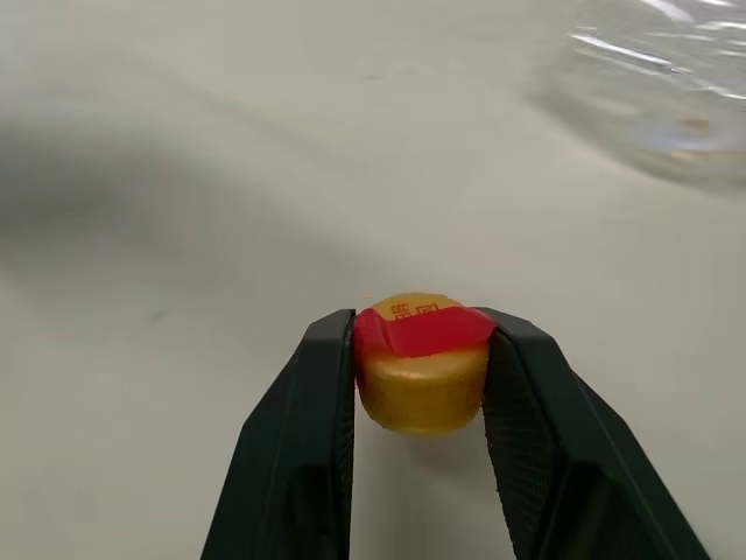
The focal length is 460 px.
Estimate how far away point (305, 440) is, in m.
0.062
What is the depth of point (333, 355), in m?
0.075
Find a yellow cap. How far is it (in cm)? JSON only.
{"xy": [420, 363], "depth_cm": 7.8}
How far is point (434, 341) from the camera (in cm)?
8.2
